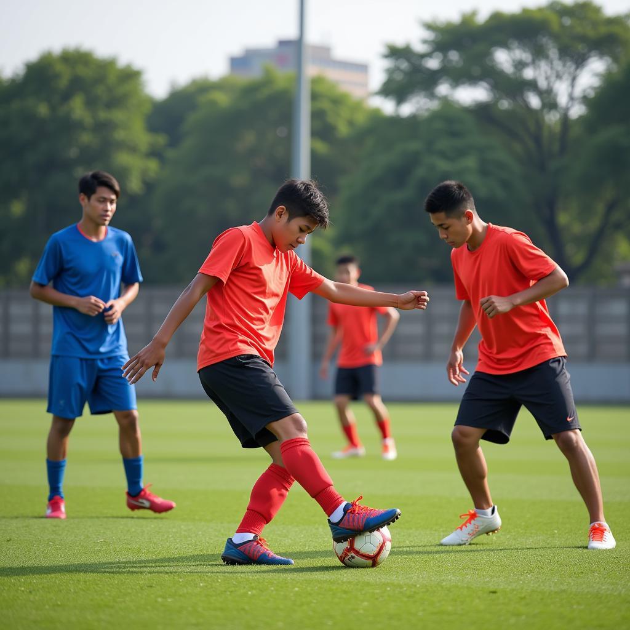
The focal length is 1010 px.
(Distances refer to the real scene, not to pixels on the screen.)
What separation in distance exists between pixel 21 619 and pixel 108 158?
41959mm

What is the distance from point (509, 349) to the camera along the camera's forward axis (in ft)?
19.4

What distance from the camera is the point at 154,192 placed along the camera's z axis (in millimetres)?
46562

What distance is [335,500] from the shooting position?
16.4 feet

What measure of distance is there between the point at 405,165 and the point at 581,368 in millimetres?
14505

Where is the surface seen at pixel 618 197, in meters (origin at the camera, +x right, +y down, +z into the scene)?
(11.34, -4.38, 37.81)

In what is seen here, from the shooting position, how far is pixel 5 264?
4362 cm

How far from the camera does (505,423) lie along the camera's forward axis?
598cm

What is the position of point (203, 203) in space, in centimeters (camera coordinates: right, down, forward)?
(-492, -492, 4462)

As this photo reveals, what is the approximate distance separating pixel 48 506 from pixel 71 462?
13.5ft

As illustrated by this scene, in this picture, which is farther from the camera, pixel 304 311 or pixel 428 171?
pixel 428 171

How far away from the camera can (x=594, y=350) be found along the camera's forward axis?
25.4 metres

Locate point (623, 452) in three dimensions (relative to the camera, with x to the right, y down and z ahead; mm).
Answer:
(3747, 1670, 12297)

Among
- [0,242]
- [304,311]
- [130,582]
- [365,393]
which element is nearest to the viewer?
[130,582]

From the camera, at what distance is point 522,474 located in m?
9.94

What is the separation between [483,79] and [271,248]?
37.2 m

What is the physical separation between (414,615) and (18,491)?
528 cm

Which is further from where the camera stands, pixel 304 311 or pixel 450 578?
pixel 304 311

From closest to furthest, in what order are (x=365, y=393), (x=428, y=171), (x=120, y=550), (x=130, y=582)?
(x=130, y=582) → (x=120, y=550) → (x=365, y=393) → (x=428, y=171)

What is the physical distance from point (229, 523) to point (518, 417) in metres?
13.2

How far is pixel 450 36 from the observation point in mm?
41000

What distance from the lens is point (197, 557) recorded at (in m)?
5.39

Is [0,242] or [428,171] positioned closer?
[428,171]
